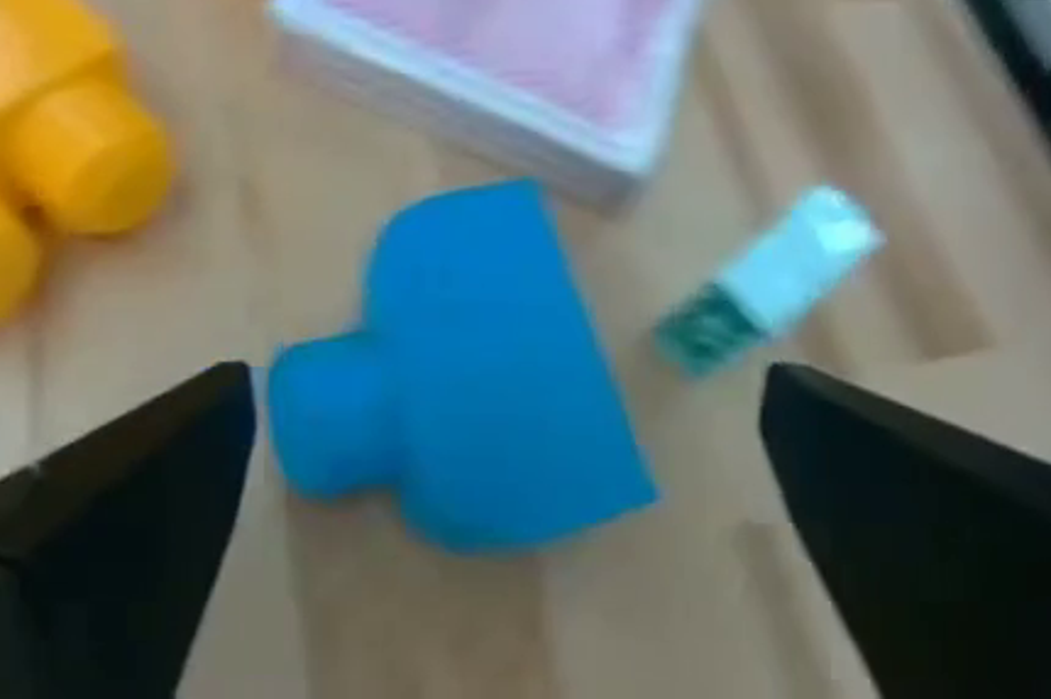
Query: Which is the more compact object in reality, the little pale mint block at <763, 277> or the pink-backed card deck?
Result: little pale mint block
Query: camera frame: the location of the little pale mint block at <763, 277> relative to the pink-backed card deck at <485, 18>, as left/right, up/down, forward/back distances? Answer in centimetres. Positive means left and up and forward.
Result: (-5.3, -6.0, -3.1)
Query: The blue block at <465, 375> stays where it is. Does the pink-backed card deck need to move up or down in the image to get there?
Result: down
Query: Which way, left or right, should the little pale mint block at <763, 277> be dragged across the image to reach the blue block at <465, 375>?
Result: left
